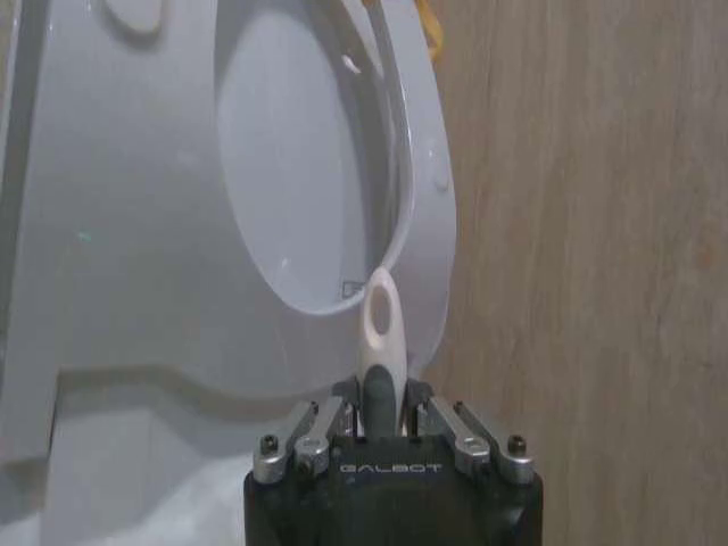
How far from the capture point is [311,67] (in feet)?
1.311

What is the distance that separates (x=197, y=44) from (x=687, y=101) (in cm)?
65.5

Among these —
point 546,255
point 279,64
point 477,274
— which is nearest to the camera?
point 279,64

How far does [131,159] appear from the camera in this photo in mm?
203

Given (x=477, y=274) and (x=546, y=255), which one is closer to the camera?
(x=546, y=255)

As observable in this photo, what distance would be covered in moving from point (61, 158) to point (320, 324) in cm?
19.1

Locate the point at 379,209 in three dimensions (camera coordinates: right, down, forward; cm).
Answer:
(1.4, -6.1, 43.2)

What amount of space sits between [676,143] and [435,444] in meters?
0.616

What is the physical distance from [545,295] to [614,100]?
26.0 cm

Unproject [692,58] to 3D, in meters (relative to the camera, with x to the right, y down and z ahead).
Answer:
(0.474, -0.242, 0.535)

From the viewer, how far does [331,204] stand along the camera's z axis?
0.413m

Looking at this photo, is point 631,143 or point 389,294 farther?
point 631,143

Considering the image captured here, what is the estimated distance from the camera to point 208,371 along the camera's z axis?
0.266m

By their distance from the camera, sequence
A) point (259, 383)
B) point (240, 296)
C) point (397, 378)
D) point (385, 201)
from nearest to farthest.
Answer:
point (397, 378) < point (240, 296) < point (259, 383) < point (385, 201)

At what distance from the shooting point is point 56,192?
0.183 metres

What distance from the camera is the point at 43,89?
17.4cm

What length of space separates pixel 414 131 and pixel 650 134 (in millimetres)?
425

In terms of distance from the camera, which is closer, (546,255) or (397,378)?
(397,378)

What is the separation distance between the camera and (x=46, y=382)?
0.671 ft

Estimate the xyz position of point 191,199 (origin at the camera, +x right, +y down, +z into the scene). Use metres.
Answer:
(-0.109, -0.037, 0.229)

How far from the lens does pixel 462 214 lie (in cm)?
76.3

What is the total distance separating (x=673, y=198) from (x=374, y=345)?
1.876ft

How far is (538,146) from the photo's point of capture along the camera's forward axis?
669 millimetres
